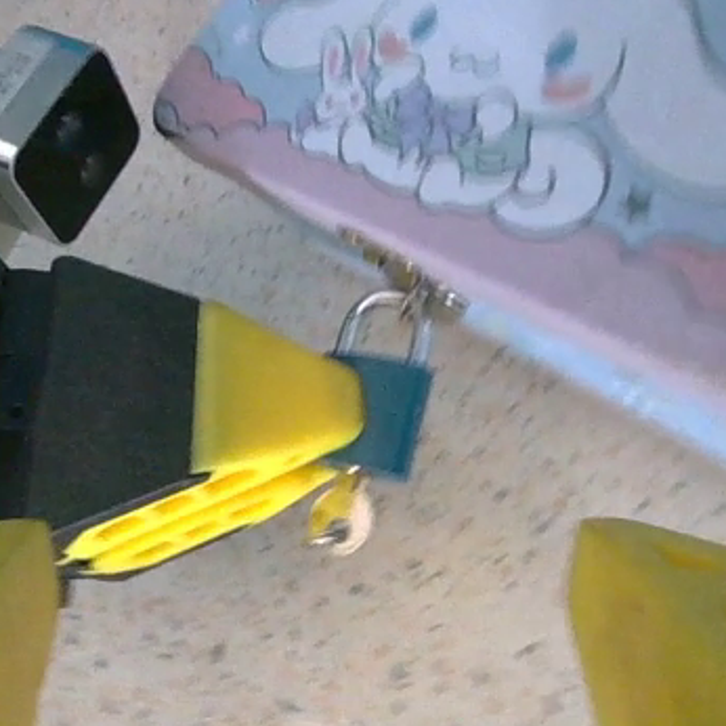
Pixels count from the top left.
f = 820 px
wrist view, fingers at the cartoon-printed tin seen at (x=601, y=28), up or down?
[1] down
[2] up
2
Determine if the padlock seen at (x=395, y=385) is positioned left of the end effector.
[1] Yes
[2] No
2
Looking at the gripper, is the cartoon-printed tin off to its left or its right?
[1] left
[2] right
2
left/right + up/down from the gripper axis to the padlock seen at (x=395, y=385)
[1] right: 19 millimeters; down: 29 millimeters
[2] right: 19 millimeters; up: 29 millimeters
1
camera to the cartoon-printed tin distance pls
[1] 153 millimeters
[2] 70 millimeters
1
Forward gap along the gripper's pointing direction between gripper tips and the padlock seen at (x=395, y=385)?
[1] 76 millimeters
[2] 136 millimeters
1
